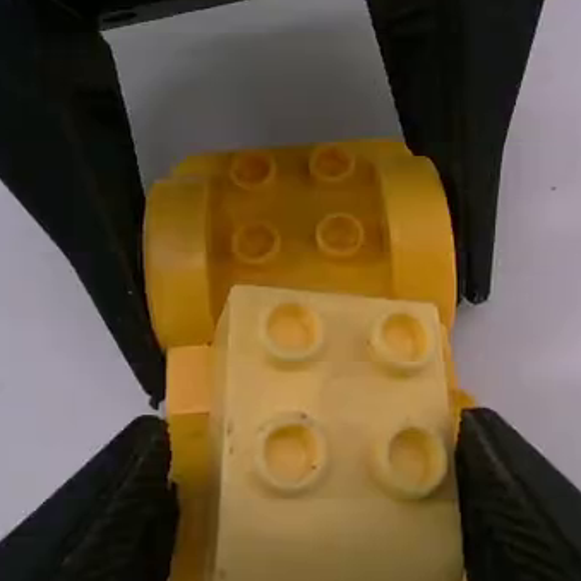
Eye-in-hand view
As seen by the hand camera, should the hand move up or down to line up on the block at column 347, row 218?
The answer is up.
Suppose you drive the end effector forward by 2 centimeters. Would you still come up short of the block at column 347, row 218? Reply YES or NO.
YES
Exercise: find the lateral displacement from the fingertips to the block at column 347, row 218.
Roughly 0.5 centimeters to the right for the block at column 347, row 218.
